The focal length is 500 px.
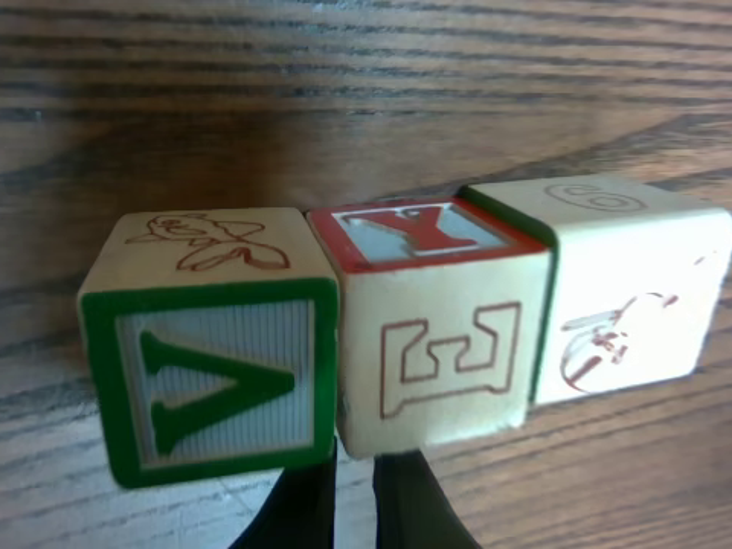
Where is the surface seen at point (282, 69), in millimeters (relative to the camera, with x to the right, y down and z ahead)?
(-13, -32, 76)

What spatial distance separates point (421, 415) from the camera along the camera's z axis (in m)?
0.07

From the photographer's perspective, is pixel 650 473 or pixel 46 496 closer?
pixel 46 496

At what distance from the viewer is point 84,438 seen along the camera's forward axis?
0.09 meters

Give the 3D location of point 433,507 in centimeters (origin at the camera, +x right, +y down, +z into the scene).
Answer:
(0.9, 3.0, 6.4)

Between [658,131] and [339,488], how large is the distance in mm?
101

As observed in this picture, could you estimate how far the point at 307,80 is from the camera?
3.06 inches

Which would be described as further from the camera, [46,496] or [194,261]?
[46,496]

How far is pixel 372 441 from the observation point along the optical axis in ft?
0.23

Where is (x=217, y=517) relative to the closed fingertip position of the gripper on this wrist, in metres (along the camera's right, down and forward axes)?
(-0.028, 0.020, 0.012)

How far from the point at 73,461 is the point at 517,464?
101mm

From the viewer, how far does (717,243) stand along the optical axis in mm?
74

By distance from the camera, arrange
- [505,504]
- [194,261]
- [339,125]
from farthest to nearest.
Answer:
[505,504] > [339,125] > [194,261]

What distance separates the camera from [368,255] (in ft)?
0.22

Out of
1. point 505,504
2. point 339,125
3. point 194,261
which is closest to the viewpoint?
point 194,261

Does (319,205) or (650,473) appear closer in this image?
(319,205)

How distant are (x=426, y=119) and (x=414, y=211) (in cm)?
1.6

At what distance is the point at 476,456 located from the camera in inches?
4.78

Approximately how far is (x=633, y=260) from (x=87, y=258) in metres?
0.08

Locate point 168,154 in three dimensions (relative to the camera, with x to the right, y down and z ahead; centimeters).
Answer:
(-3.1, -1.9, 7.6)

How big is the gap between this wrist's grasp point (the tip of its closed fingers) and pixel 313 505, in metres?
0.03

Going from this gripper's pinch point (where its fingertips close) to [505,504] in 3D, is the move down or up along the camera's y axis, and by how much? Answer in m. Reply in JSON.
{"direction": "down", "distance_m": 0.027}

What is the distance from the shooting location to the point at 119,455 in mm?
59

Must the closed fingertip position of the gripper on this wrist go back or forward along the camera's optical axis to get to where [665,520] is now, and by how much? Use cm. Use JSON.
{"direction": "forward", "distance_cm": 6.0}

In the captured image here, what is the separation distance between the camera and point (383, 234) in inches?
2.90
